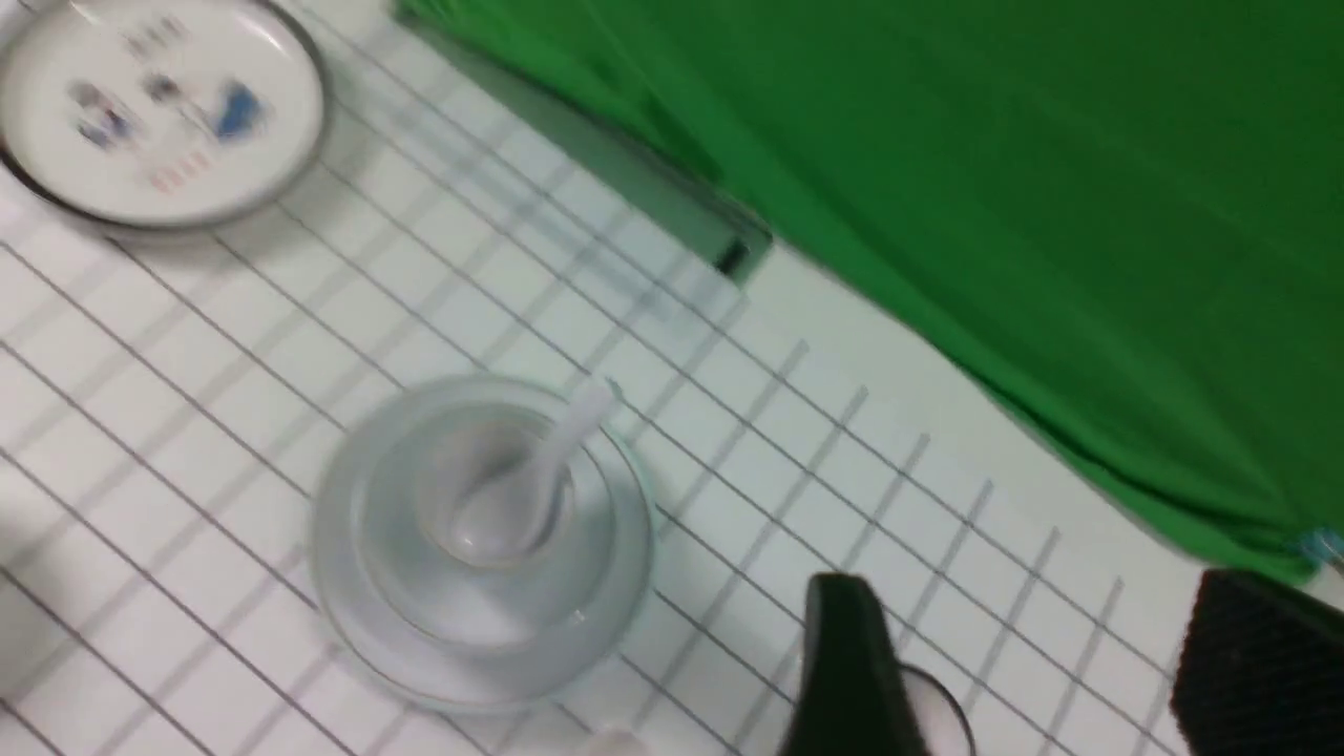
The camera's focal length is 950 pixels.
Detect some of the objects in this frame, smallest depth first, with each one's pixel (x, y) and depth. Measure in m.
white round plate: [436, 673], 0.477 m
white round plate: [433, 464], 0.497 m
white spoon: [502, 520], 0.502 m
green cloth: [1124, 219], 0.514 m
white round plate: [161, 113], 0.579 m

